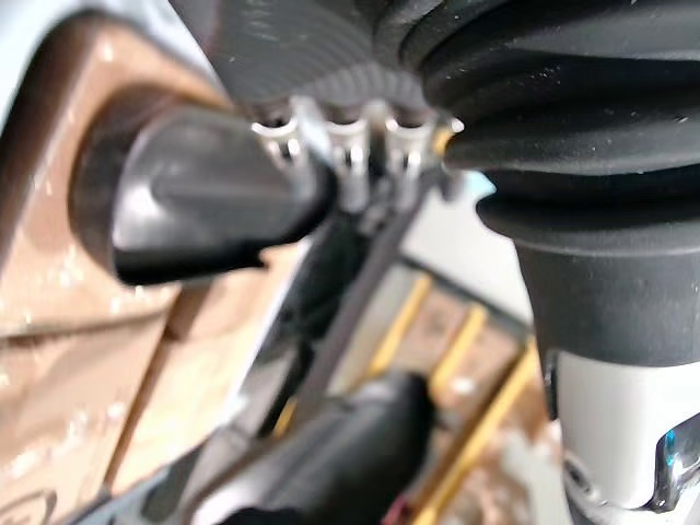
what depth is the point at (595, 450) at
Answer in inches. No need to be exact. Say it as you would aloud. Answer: Four inches
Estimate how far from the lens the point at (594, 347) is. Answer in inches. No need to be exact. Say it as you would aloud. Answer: Three inches
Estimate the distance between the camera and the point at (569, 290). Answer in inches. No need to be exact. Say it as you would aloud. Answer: Three inches
